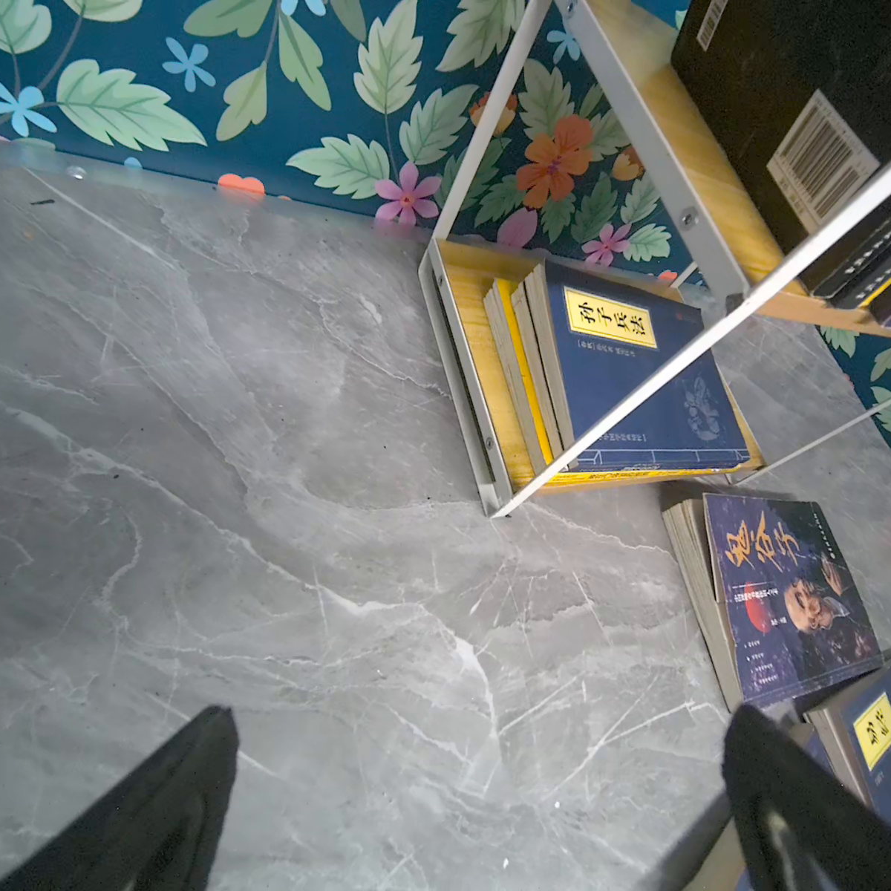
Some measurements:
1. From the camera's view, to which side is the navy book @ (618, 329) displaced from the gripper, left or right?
Right
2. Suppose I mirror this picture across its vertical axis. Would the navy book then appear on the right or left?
Left
